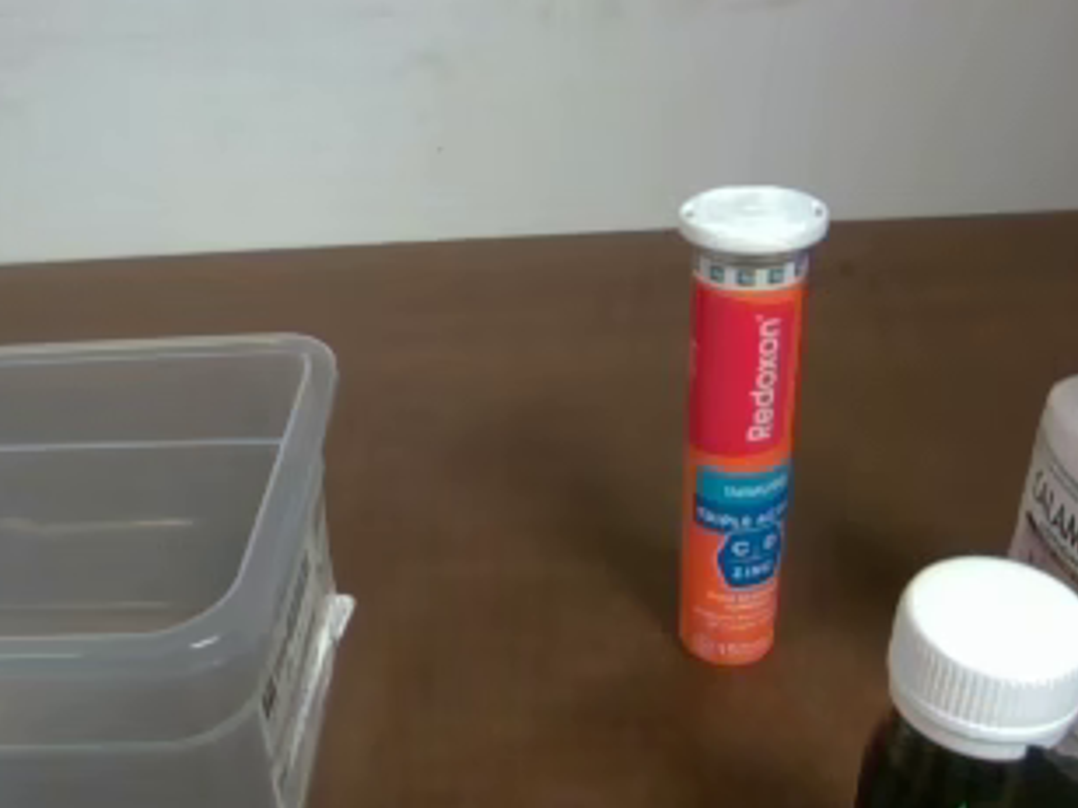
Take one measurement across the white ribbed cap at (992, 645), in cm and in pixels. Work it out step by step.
True span ~ 3.4 cm
Edge pixels: (957, 751), (1019, 565)
Span in pixels = sqrt((1019 - 957)**2 + (751 - 565)**2) = 196 px
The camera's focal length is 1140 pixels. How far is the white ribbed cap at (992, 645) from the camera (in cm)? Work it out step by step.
Distance from the camera = focal length * true span / span in pixels = 1140 * 3.4 / 196 = 19.8 cm
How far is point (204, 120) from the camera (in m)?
0.613
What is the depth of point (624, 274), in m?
0.564
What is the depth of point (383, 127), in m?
0.602
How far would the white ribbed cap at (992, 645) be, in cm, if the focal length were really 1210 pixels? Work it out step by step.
Distance from the camera = focal length * true span / span in pixels = 1210 * 3.4 / 196 = 21.0 cm
